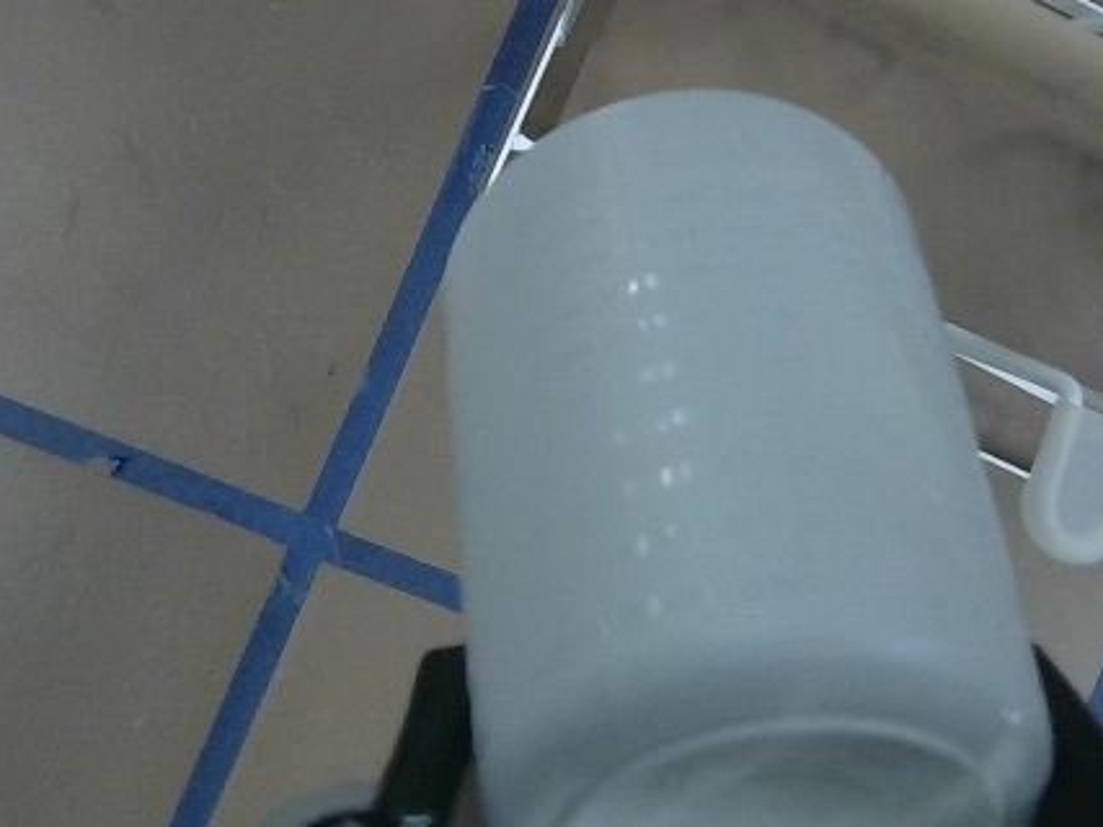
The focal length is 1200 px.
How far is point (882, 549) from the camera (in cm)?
11.7
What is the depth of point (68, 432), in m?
0.329
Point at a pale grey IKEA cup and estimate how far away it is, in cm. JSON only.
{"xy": [750, 644], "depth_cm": 10.9}
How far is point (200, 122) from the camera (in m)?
0.328
